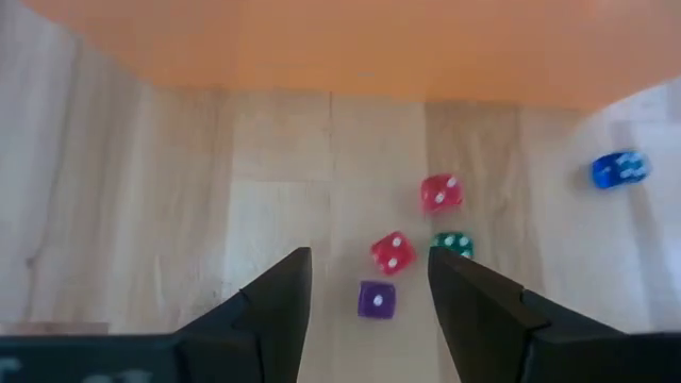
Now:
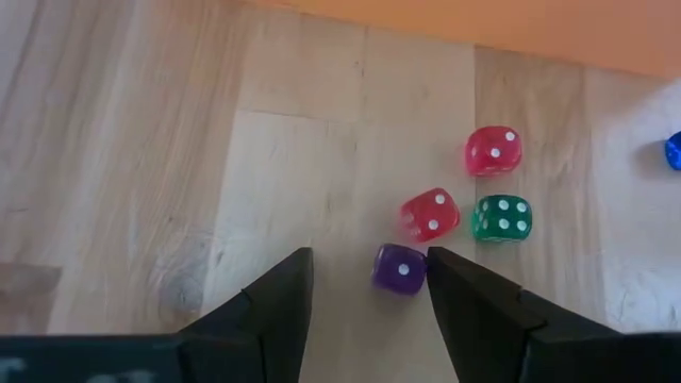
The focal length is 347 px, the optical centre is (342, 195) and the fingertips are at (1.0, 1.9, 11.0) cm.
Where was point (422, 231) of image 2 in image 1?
[385, 268]
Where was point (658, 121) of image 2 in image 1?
[584, 148]
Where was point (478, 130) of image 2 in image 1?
[427, 178]
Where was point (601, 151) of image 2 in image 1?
[537, 179]
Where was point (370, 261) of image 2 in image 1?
[352, 296]
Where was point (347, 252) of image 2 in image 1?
[332, 289]
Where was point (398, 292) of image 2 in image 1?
[377, 317]
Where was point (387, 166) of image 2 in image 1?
[356, 214]
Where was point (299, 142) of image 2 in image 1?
[284, 201]
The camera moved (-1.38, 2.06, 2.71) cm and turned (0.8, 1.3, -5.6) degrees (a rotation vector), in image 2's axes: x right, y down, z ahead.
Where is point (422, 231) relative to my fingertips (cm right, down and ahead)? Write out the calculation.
In image 1: (385, 268)
Lens distortion: small
Without the rotation = (385, 268) rotated by (-0.8, -1.3, 5.6) degrees = (370, 276)
Shift in x = 370 - 422 = -52 px
Pixels from centre = 370 - 342 = 28 px
Depth = (focal length * move right - pixels from centre * move ahead) / shift = (347 * (-1.38) - 28 * 2.71) / (-52) = (-478.86 - 75.88) / (-52) = -554.74 / (-52) = 10.7 cm
Right of the camera = (x - centre x) * depth / focal length = (422 - 342) * 10.7 / 347 = 2.5 cm
Down from the camera = (y - centre y) * depth / focal length = (231 - 195) * 10.7 / 347 = 1.1 cm
From the fingertips = (right, down, depth) - fingertips = (2.5, 1.1, 10.7) - (1.0, 1.9, 11.0) = (1.5, -0.8, -0.3) cm
Is that point where the fingertips would close? yes
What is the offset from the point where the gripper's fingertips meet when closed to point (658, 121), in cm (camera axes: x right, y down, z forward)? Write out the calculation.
In image 1: (584, 148)
Lens distortion: small
Without the rotation = (584, 148) rotated by (-0.8, -1.3, 5.6) degrees = (575, 177)
Shift in x = 575 - 658 = -83 px
Pixels from centre = 575 - 342 = 233 px
Depth = (focal length * move right - pixels from centre * move ahead) / shift = (347 * (-1.38) - 233 * 2.71) / (-83) = (-478.86 - 631.43) / (-83) = -1110.29 / (-83) = 13.4 cm
Right of the camera ≈ 12.4 cm
Down from the camera ≈ -2.9 cm
From the fingertips = (right, down, depth) - fingertips = (12.4, -2.9, 13.4) - (1.0, 1.9, 11.0) = (11.4, -4.8, 2.4) cm
Is that point where the fingertips would close? no
